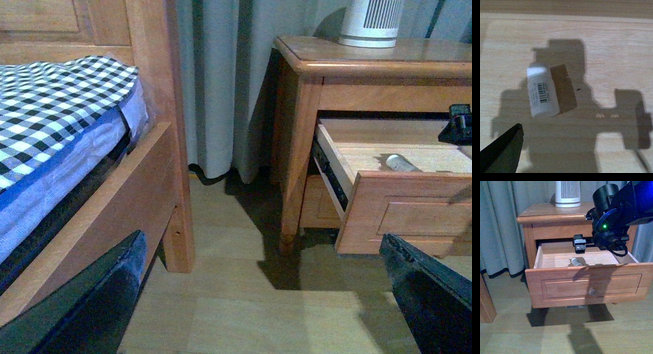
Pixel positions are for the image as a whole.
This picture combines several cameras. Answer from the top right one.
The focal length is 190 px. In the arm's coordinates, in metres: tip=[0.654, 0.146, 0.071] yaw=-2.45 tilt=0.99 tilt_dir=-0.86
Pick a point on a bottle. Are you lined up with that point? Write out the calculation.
Bottle: pixel (543, 91)
Spot straight below the gripper: (593, 157)
Error right in the picture ~ -0.053 m
Error up in the picture ~ 0.060 m
Picture right, in the arm's axes = (cos(yaw), sin(yaw)) = (cos(-2.45), sin(-2.45)) = (-0.770, -0.638)
Picture up, in the arm's axes = (-sin(yaw), cos(yaw)) = (0.638, -0.770)
Move = error right * picture right + error up * picture up = -0.053 * (-0.770, -0.638) + 0.060 * (0.638, -0.770) = (0.079, -0.012) m
Goal = tip + move = (0.654, 0.146) + (0.079, -0.012) = (0.733, 0.134) m
Distance to move = sqrt(0.079**2 + (-0.012)**2) = 0.080 m
Lined up (within 0.02 m)? 0.080 >= 0.02, so no
